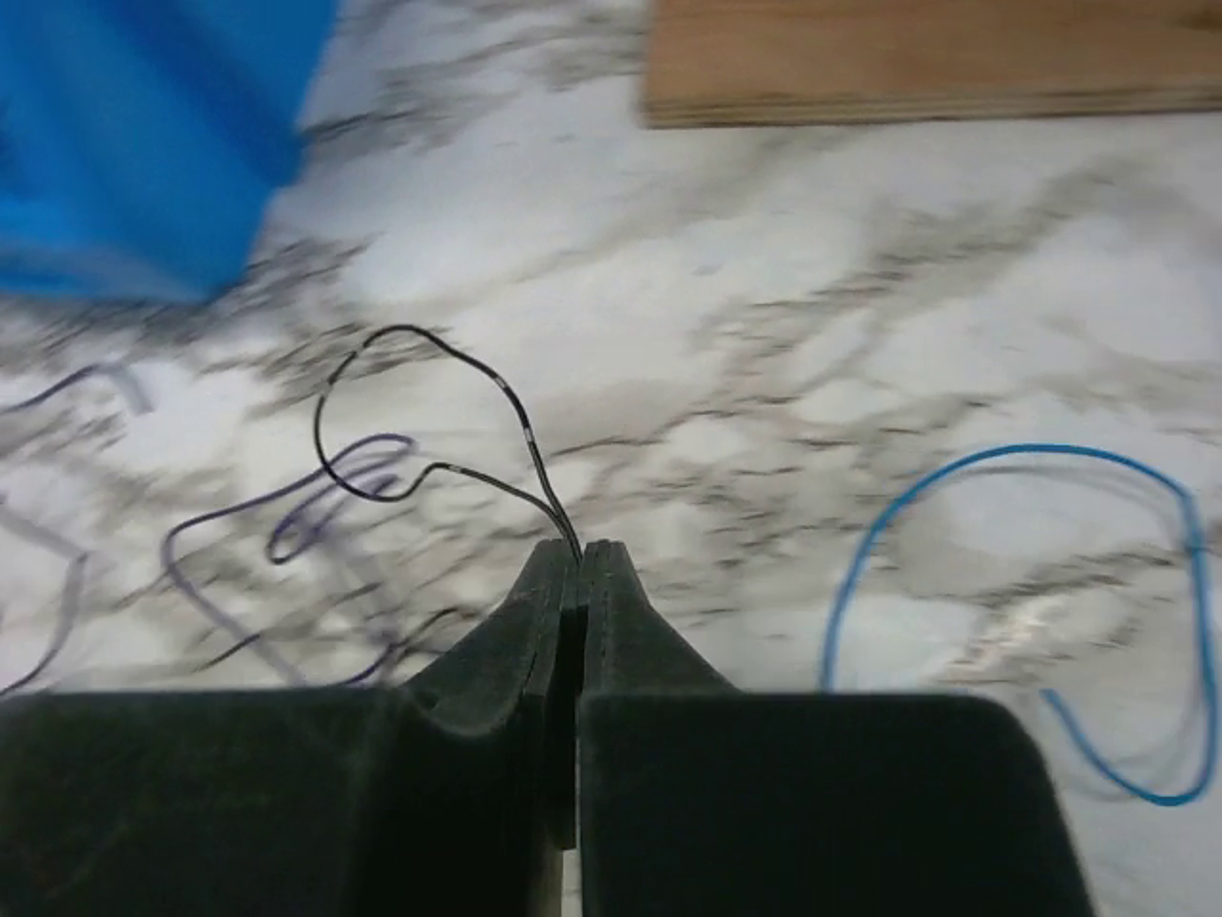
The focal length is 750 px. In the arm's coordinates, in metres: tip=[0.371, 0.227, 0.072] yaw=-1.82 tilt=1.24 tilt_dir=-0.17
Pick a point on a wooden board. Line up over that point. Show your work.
Wooden board: at (732, 62)
Where the gripper would land: (638, 606)
Offset right in the image ≈ 0.036 m
Offset up in the image ≈ 0.161 m
Image right, in the arm's axes = (cos(yaw), sin(yaw)) = (cos(-1.82), sin(-1.82)) = (-0.247, -0.969)
Image up, in the arm's axes = (-sin(yaw), cos(yaw)) = (0.969, -0.247)
Move = offset right × image right + offset up × image up = 0.036 × (-0.247, -0.969) + 0.161 × (0.969, -0.247) = (0.147, -0.075) m
New position = tip + move = (0.371, 0.227) + (0.147, -0.075) = (0.518, 0.152) m
Length of the move = √(0.147² + (-0.075)²) = 0.165 m
Lined up already (within 0.02 m)? 0.165 ≥ 0.02, so no
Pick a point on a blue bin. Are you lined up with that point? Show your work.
Blue bin: at (149, 142)
Where the gripper would land: (638, 606)
Offset right in the image ≈ -0.126 m
Offset up in the image ≈ 0.125 m
Image right, in the arm's axes = (cos(yaw), sin(yaw)) = (cos(-1.82), sin(-1.82)) = (-0.247, -0.969)
Image up, in the arm's axes = (-sin(yaw), cos(yaw)) = (0.969, -0.247)
Move = offset right × image right + offset up × image up = -0.126 × (-0.247, -0.969) + 0.125 × (0.969, -0.247) = (0.152, 0.091) m
New position = tip + move = (0.371, 0.227) + (0.152, 0.091) = (0.523, 0.318) m
Length of the move = √(0.152² + 0.091²) = 0.177 m
Lined up (within 0.02 m)? 0.177 ≥ 0.02, so no
